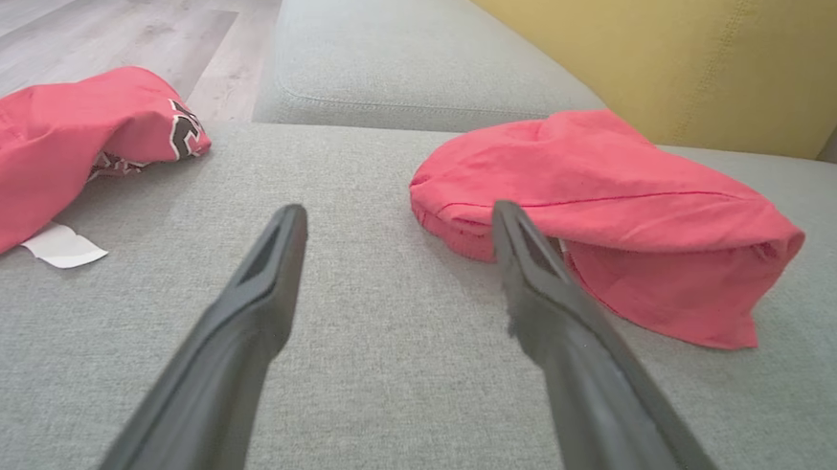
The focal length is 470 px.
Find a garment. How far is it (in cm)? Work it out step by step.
Position in the image: (599, 212)
Edge pixels: (441, 145), (777, 278)
Size in the image = √((777 − 441)² + (278 − 145)²) = 361 px
True size ≈ 20.0 cm
Depth = focal length × true size ÷ size in the image = 470 × 20.0 ÷ 361 = 26.0 cm
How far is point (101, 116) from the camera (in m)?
0.291
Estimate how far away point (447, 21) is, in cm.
97.4
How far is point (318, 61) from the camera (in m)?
0.703
